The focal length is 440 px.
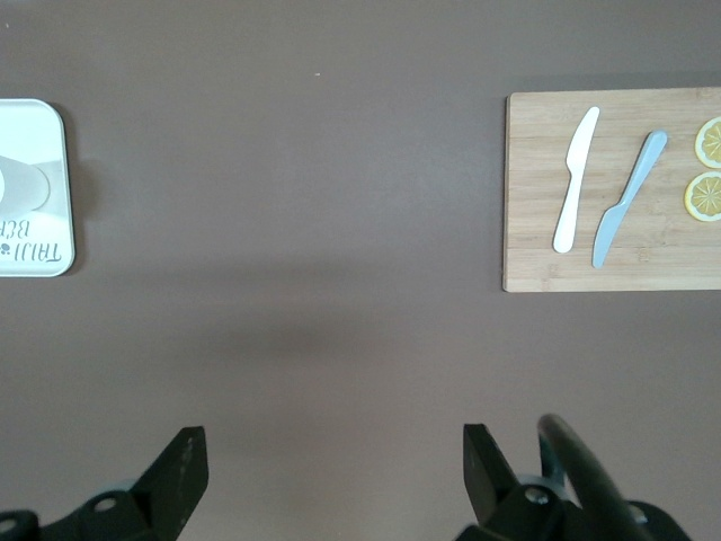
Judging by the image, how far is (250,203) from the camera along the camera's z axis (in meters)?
0.549

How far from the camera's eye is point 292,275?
1.835 ft

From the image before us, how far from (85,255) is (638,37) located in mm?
735

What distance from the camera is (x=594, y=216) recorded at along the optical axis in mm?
526

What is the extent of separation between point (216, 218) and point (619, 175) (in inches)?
19.54

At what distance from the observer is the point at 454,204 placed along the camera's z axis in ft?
1.777

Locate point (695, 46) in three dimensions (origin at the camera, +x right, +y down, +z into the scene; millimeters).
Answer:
(391, -265, 509)

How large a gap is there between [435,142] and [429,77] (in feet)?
0.254

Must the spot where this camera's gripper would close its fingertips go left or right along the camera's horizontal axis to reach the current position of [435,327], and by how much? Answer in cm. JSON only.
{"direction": "right", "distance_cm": 10.4}

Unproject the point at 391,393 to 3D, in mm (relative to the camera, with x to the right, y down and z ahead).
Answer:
(37, 161, 576)

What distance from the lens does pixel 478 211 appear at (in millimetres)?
542

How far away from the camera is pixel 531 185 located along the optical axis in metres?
0.524

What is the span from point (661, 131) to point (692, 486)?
18.40 inches

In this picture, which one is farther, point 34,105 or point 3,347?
point 3,347

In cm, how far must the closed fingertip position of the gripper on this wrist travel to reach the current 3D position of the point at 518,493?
7.6

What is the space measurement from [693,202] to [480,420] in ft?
1.235

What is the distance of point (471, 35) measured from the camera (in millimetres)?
515

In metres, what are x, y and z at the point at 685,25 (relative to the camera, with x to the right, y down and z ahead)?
(0.377, -0.289, 0.506)

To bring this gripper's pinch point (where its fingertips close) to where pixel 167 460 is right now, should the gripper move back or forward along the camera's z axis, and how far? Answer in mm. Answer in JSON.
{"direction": "back", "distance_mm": 40}

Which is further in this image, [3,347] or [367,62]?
[3,347]

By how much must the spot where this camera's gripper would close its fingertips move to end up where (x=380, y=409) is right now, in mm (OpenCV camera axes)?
(33, 123, 416)

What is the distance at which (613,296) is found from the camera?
1.803ft

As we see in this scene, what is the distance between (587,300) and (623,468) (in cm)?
23.8

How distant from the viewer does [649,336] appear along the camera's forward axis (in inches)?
21.86
